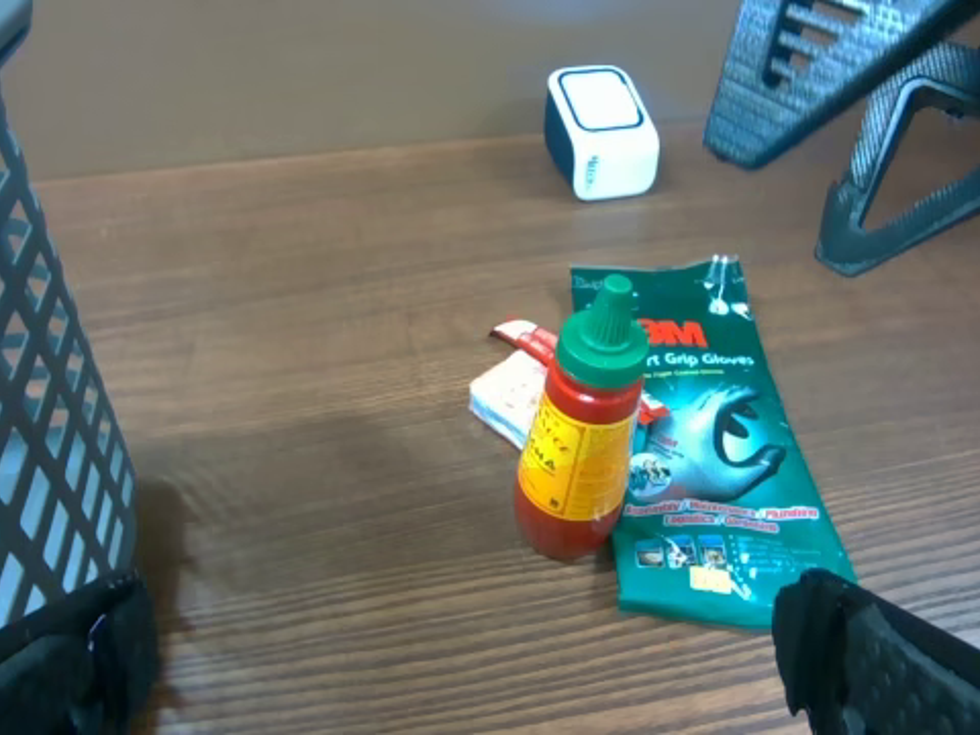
In pixel coordinates where y counts downward from the top row, which of the green lid at x=603, y=348 or the packet at x=725, y=529 has the larger y value? -> the packet
A tray lid slides in from the camera's right side. Which is hidden last: the sauce bottle at x=570, y=486 or the packet at x=725, y=529? -> the sauce bottle
Horizontally speaking, is the packet at x=725, y=529 between the sauce bottle at x=570, y=486 and the right edge of the image? -> yes
